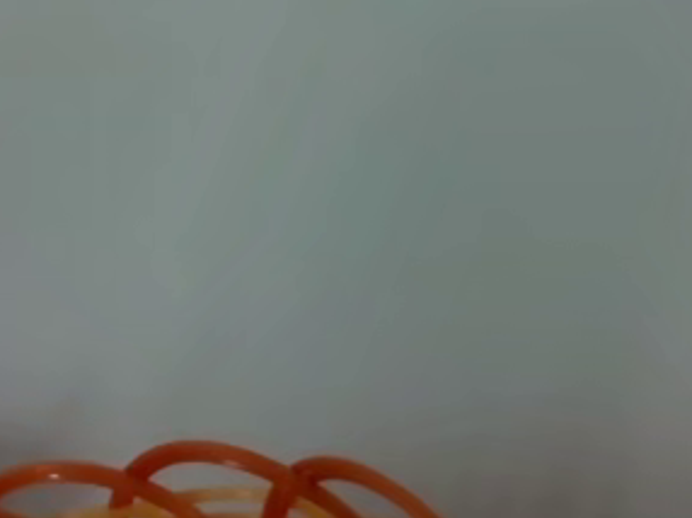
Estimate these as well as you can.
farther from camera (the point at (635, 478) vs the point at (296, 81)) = The point at (296, 81)
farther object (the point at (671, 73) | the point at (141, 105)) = The point at (141, 105)
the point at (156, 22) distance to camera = 38.4 cm
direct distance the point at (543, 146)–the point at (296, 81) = 7.1 cm
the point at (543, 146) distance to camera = 30.9 cm
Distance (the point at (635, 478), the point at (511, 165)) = 7.5 cm
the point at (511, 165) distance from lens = 31.1 cm
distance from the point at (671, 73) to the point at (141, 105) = 14.0 cm
